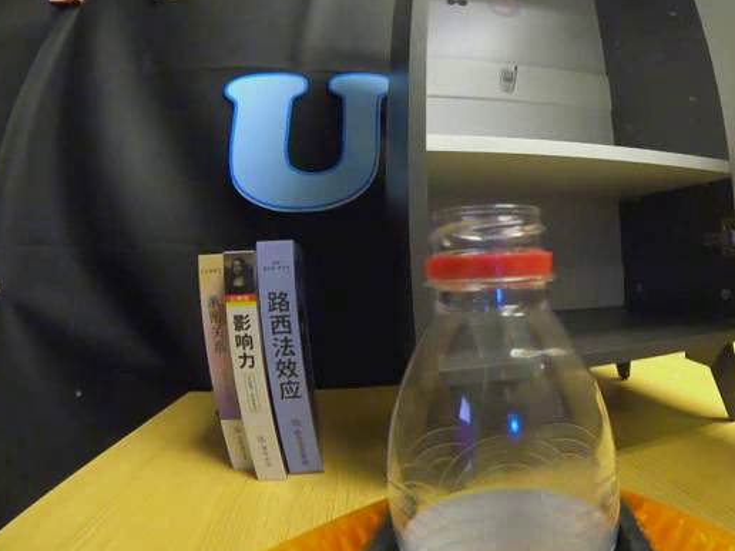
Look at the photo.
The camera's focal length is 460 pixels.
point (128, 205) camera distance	0.72 metres
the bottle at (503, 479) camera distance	0.09 metres
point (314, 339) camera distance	0.74 metres
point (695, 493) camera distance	0.25 metres
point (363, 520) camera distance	0.13 metres
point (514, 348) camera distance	0.10 metres
